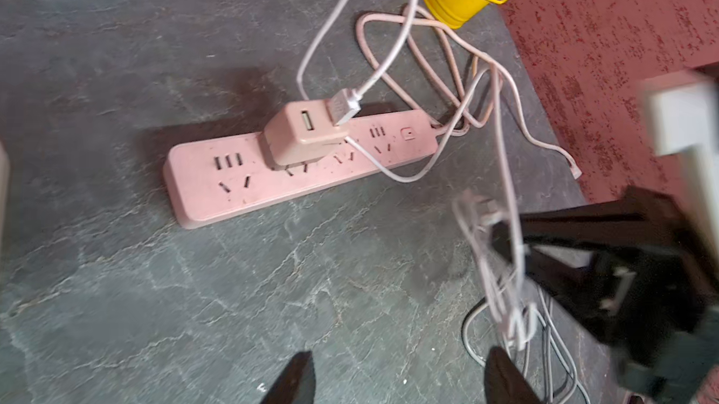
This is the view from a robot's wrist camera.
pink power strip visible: yes
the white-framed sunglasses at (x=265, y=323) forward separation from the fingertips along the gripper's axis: white-framed sunglasses not visible
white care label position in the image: white care label not visible
